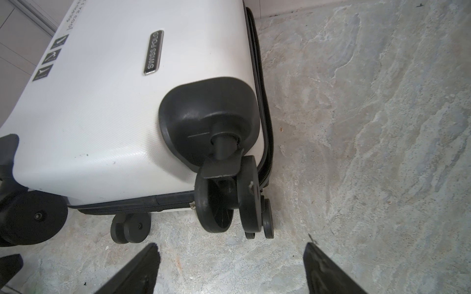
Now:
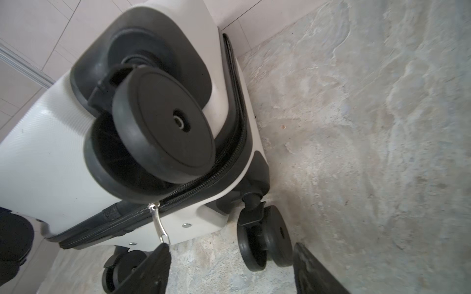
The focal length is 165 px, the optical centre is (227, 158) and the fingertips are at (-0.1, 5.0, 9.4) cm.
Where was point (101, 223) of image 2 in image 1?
[135, 205]
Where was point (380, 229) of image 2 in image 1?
[326, 221]
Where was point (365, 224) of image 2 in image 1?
[319, 217]
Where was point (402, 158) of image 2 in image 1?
[351, 181]
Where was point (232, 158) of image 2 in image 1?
[264, 181]
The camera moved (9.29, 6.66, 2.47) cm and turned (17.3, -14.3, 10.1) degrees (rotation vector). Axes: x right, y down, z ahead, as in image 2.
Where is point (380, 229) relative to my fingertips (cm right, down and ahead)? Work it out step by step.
Match in image 1: (326, 221)
Lens distortion: small
Without the rotation = (326, 221) rotated by (-17.3, 14.3, -10.1) degrees = (445, 281)
Disparity in x = 445 − 380 = 65 px
Pixels from centre = 445 − 227 = 218 px
Depth = (focal length × move right − pixels from centre × move ahead) / disparity = (165 × 9.29 − 218 × 2.47) / 65 = (1532.85 − 538.46) / 65 = 994.39 / 65 = 15.3 cm
Right of the camera ≈ 14.3 cm
Down from the camera ≈ 6.2 cm
Offset = (right, down, depth) − fingertips = (14.3, 6.2, 15.3) − (-0.1, 5.0, 9.4) = (14.4, 1.2, 5.9) cm
Between the fingers? no
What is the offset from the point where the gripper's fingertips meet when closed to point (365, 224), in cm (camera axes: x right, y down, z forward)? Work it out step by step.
Match in image 1: (319, 217)
Lens distortion: small
Without the rotation = (319, 217) rotated by (-17.3, 14.3, -10.1) degrees = (429, 275)
Disparity in x = 429 − 365 = 64 px
Pixels from centre = 429 − 227 = 202 px
Depth = (focal length × move right − pixels from centre × move ahead) / disparity = (165 × 9.29 − 202 × 2.47) / 64 = (1532.85 − 498.94) / 64 = 1033.91 / 64 = 16.2 cm
Right of the camera ≈ 13.7 cm
Down from the camera ≈ 6.0 cm
Offset = (right, down, depth) − fingertips = (13.7, 6.0, 16.2) − (-0.1, 5.0, 9.4) = (13.8, 1.0, 6.8) cm
Between the fingers? no
